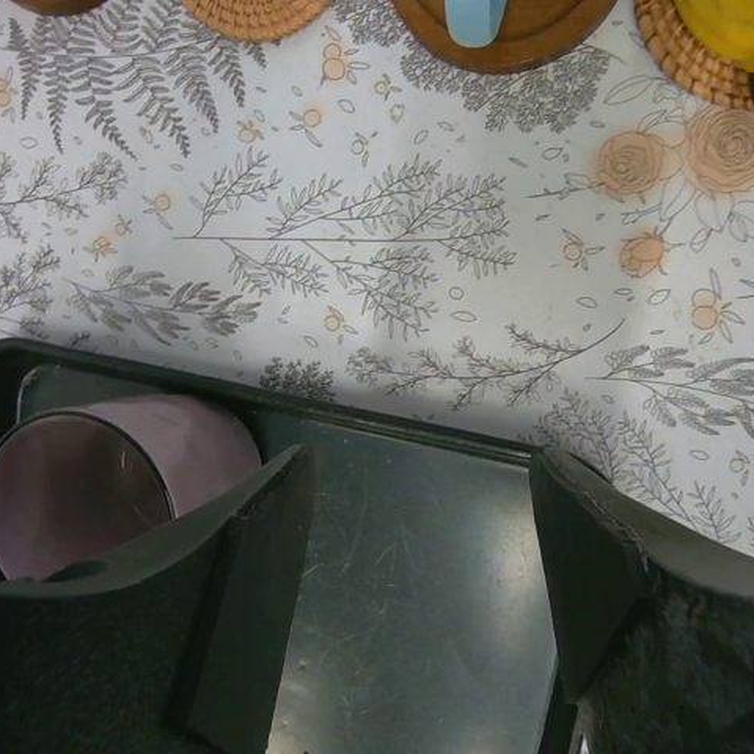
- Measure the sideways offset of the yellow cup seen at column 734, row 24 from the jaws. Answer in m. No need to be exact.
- right 0.11 meters
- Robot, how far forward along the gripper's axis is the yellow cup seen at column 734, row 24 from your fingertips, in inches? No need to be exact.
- roughly 6 inches
